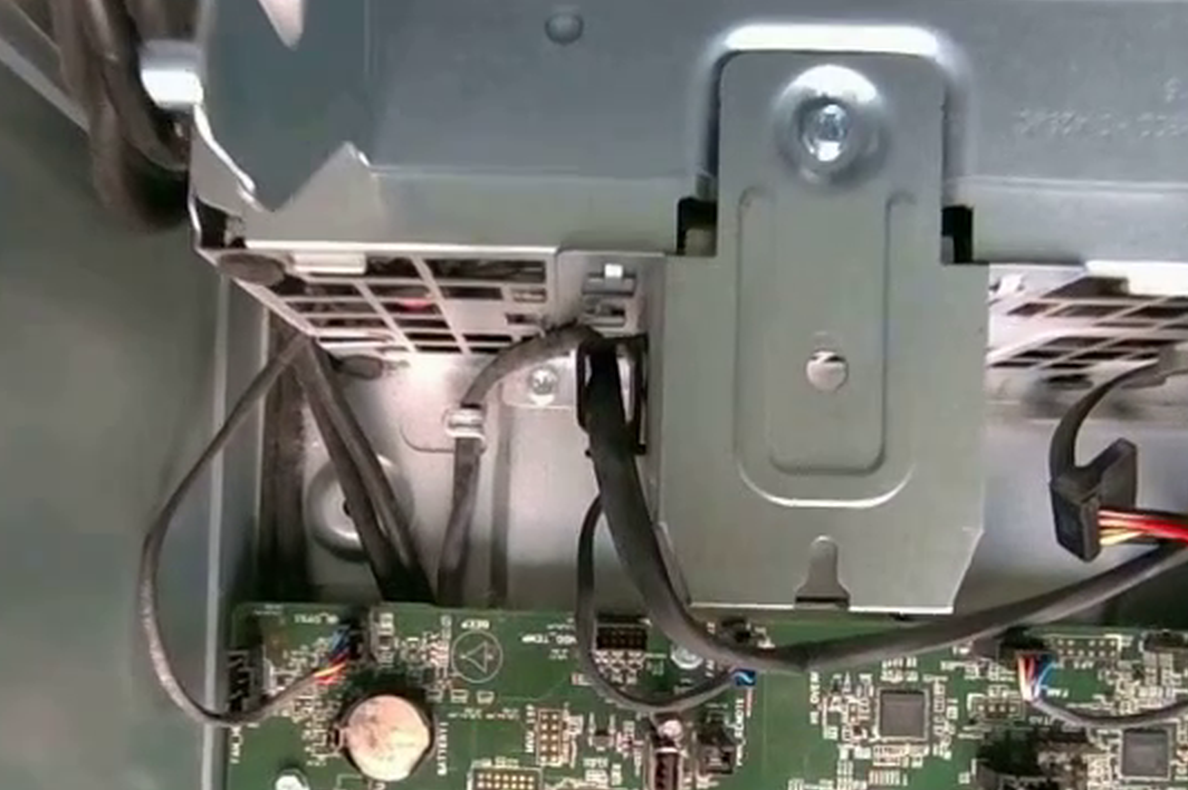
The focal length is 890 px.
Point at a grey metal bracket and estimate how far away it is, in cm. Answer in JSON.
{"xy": [818, 380], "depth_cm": 13.3}
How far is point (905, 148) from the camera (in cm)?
13.3
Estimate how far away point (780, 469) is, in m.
0.13
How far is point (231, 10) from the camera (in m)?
0.08
